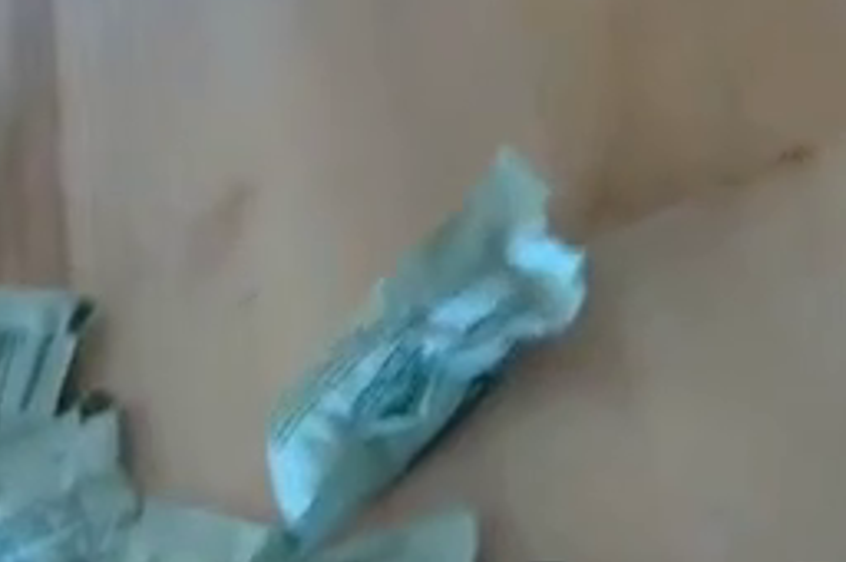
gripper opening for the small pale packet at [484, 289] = 2 cm
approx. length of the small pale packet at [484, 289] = 5 cm
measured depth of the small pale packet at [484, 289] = 14 cm
